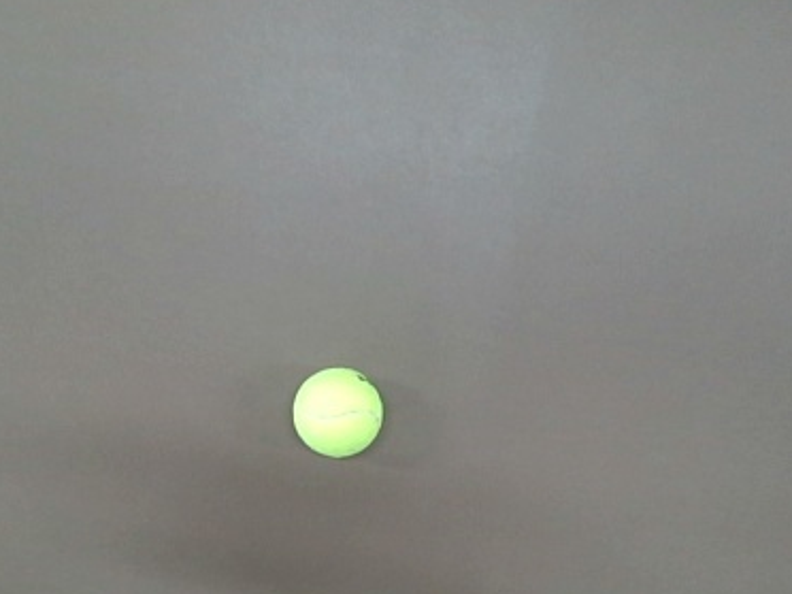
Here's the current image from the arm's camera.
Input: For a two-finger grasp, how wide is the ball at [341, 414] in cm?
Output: Best guess: 7 cm.
